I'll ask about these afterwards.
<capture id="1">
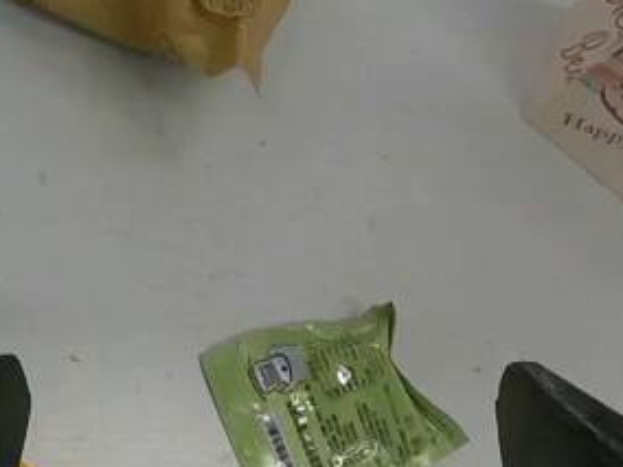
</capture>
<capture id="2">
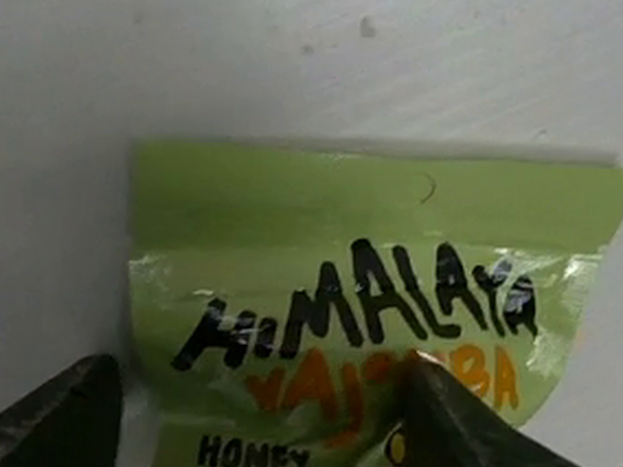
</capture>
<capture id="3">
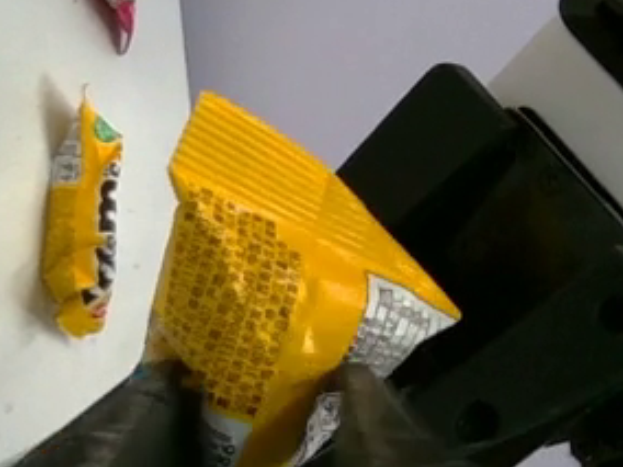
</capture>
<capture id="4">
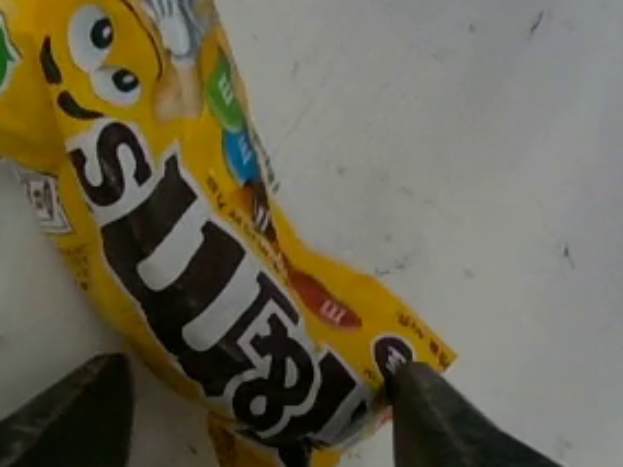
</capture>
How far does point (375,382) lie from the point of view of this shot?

5.6 inches

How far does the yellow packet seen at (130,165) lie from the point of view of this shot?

4.6 inches

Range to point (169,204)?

4.8 inches

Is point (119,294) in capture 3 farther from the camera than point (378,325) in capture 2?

yep

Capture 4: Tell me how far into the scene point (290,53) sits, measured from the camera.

6.5 inches

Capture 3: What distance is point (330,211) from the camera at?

5.7 inches

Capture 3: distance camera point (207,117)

5.5 inches

